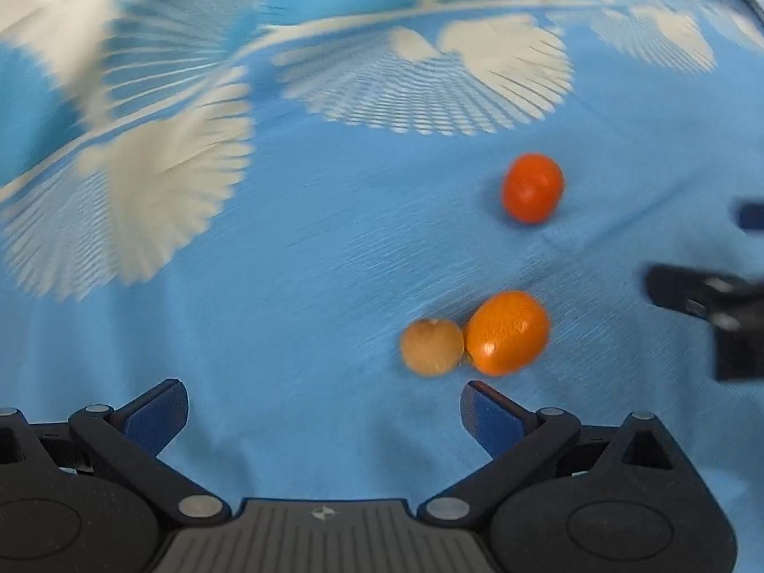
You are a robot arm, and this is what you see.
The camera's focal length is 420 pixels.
if the fingers only open to 1 cm, is the brownish-yellow fruit seen at (431, 347) narrow enough for them? Reply YES or NO.
Answer:
NO
With respect to the blue cloth seen at (270, 199), is the brownish-yellow fruit seen at (431, 347) on the right or the left as seen in the photo?
Answer:
right
The brownish-yellow fruit seen at (431, 347) won't move. To reach it, does the blue cloth seen at (270, 199) go up or down in the image?
Answer:
down
Judging by depth from the camera, is the blue cloth seen at (270, 199) closer or farther than the brownish-yellow fruit seen at (431, 347)?
Answer:
farther
